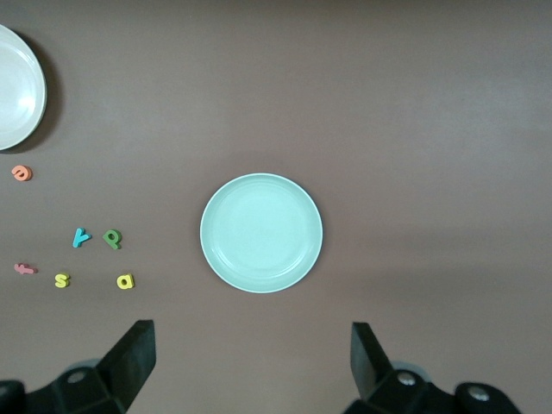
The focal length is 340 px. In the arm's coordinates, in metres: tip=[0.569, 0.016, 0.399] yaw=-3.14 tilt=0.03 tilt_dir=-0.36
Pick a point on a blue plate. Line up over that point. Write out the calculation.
Blue plate: pixel (261, 223)
Going straight down, the gripper lands at: (275, 219)
Gap right in the image ≈ -0.024 m
Gap up in the image ≈ -0.007 m
Image right, in the arm's axes = (cos(yaw), sin(yaw)) = (cos(-3.14), sin(-3.14)) = (-1.000, -0.002)
Image up, in the arm's axes = (-sin(yaw), cos(yaw)) = (0.002, -1.000)
Move = gap right * image right + gap up * image up = -0.024 * (-1.000, -0.002) + (-0.007) * (0.002, -1.000) = (0.024, 0.007) m
Target = tip + move = (0.569, 0.016) + (0.024, 0.007) = (0.593, 0.023) m
Distance to move = sqrt(0.024^2 + 0.007^2) = 0.025 m
Lined up before moving (within 0.02 m)? 0.025 >= 0.02, so no
